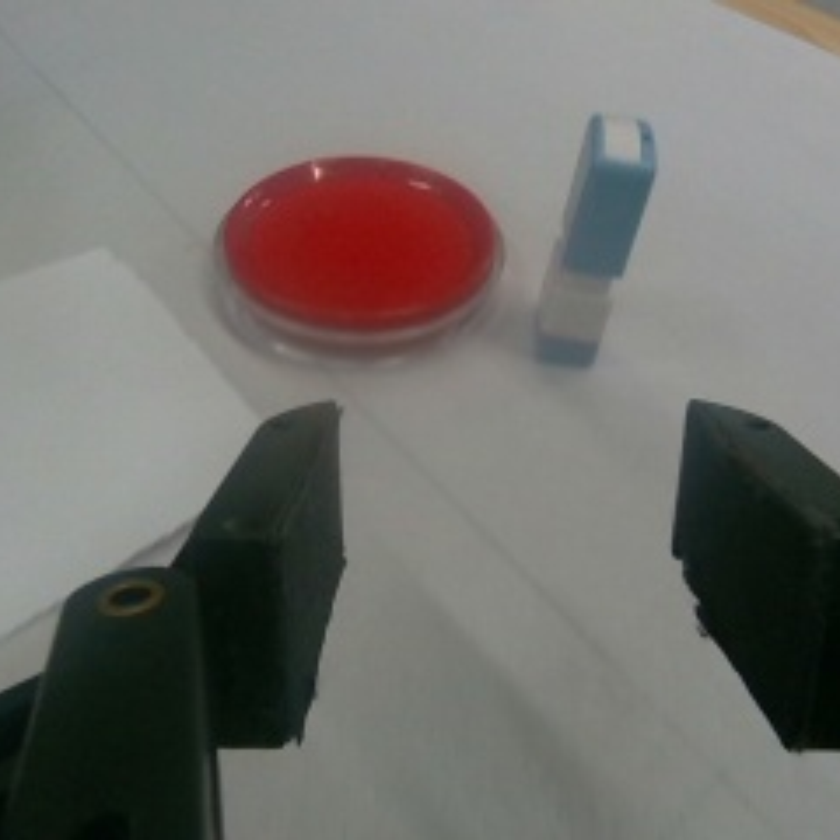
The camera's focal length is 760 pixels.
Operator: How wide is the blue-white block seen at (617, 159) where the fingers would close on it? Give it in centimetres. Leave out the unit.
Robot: 1.6
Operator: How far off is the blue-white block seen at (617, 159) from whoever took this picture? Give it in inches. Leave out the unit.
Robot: 6.3
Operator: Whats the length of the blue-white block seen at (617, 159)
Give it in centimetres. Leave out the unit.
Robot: 3.5
